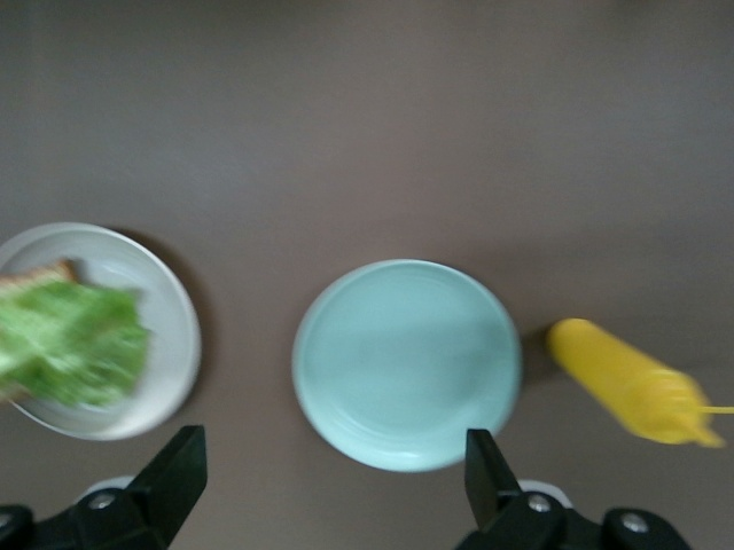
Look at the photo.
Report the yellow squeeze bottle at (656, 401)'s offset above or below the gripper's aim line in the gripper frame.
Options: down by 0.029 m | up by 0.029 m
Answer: down by 0.029 m
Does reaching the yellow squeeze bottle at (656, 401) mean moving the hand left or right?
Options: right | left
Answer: right
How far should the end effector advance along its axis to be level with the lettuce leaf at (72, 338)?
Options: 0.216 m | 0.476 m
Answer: 0.216 m
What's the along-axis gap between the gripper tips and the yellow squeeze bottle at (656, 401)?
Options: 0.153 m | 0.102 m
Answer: 0.102 m
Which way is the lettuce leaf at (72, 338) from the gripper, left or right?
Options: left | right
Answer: left
